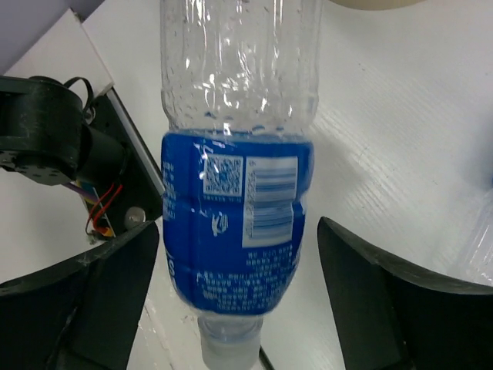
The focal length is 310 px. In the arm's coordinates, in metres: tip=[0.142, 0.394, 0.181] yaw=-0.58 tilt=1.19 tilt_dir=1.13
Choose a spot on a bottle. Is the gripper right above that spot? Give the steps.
Bottle: at (250, 192)
Going straight down, the gripper lands at: (237, 226)
Gap right in the image ≈ 0.024 m
Gap up in the image ≈ 0.003 m
Image right, in the arm's axes = (cos(yaw), sin(yaw)) = (cos(-0.58), sin(-0.58)) = (0.836, -0.548)
Image up, in the arm's axes = (-sin(yaw), cos(yaw)) = (0.548, 0.836)
Move = gap right × image right + gap up × image up = 0.024 × (0.836, -0.548) + 0.003 × (0.548, 0.836) = (0.022, -0.011) m
Target = tip + move = (0.142, 0.394) + (0.022, -0.011) = (0.164, 0.383) m
Length of the move = √(0.022² + (-0.011)²) = 0.025 m
Lined up (within 0.02 m)? 0.025 ≥ 0.02, so no
